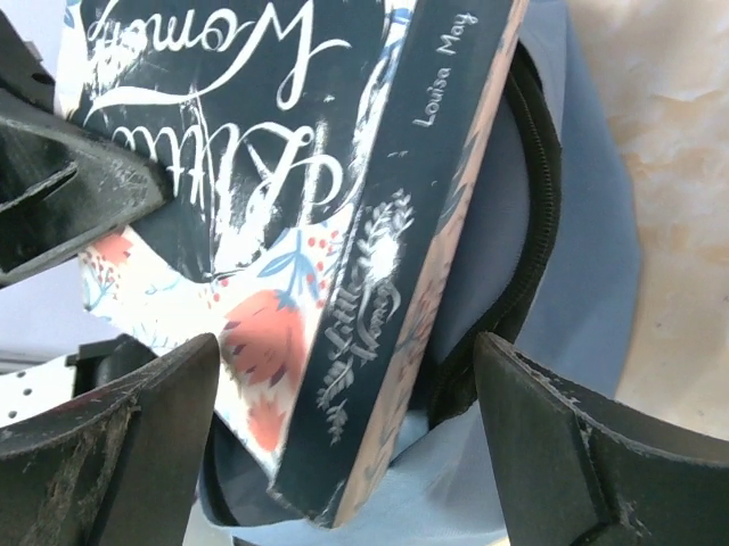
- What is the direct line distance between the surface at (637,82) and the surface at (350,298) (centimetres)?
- They're about 19.1 cm apart.
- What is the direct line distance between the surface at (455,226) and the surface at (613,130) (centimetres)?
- They're about 16.0 cm apart.
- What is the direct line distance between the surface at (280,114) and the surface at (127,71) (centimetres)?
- They're about 6.3 cm apart.
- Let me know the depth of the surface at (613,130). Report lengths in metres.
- Roughly 0.231 m from the viewpoint.
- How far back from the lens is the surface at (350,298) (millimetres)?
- Roughly 121 mm from the viewpoint.
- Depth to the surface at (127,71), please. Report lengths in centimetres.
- Roughly 15.5 cm from the viewpoint.
